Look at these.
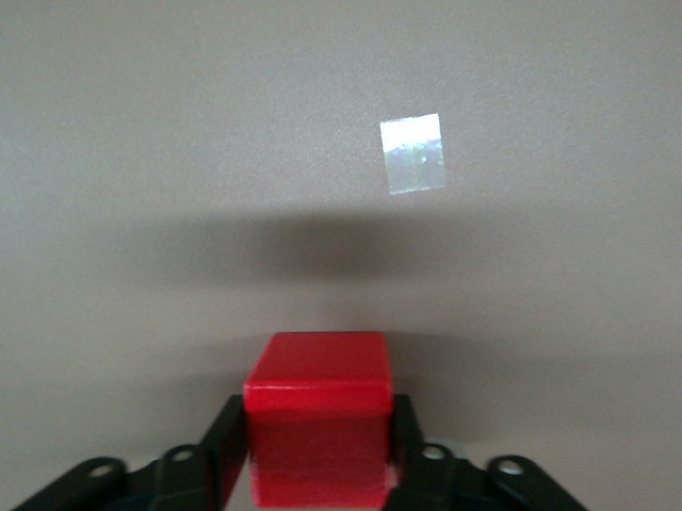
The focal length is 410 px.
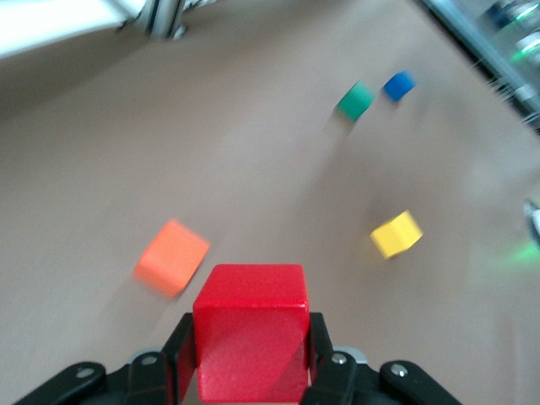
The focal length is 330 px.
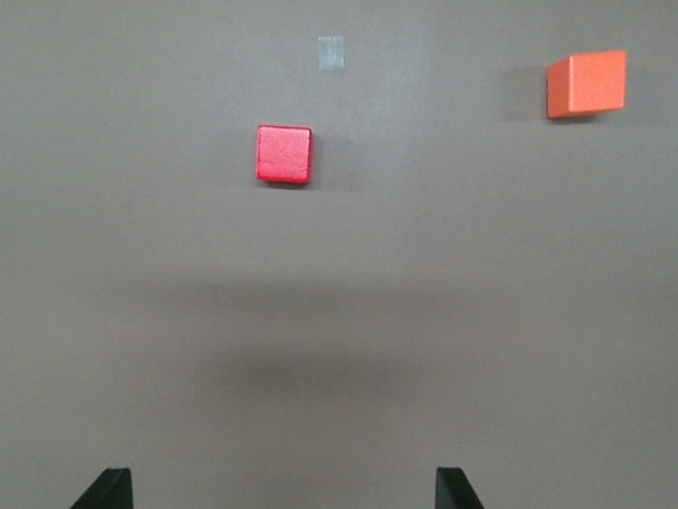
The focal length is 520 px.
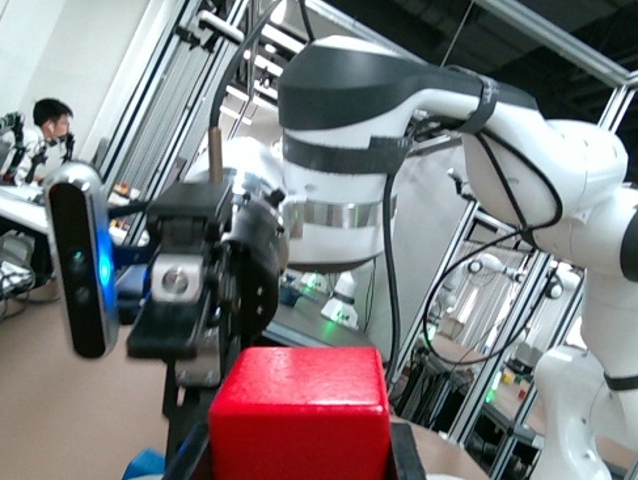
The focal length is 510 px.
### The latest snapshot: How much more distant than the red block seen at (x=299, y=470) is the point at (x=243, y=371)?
Depth difference is 2.3 centimetres.

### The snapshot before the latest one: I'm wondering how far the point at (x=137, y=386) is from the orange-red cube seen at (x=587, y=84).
Estimated: 54.1 centimetres.

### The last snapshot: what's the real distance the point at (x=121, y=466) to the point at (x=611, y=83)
About 144.2 centimetres.

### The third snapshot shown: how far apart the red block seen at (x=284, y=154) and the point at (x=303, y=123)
It comes to 5.9 centimetres.

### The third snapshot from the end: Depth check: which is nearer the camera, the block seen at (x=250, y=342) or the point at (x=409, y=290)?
The nearer one is the block seen at (x=250, y=342).

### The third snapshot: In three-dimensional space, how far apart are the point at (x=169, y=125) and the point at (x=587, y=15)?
It comes to 41.8 centimetres.

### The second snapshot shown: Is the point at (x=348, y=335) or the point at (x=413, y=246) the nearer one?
The point at (x=348, y=335) is nearer.

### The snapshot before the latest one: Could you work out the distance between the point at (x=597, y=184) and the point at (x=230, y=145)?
Estimated: 37.4 centimetres.

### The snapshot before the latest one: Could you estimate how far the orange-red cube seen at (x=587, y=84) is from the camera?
47.6 centimetres or so.

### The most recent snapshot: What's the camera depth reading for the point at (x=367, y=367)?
Close to 16.5 centimetres.

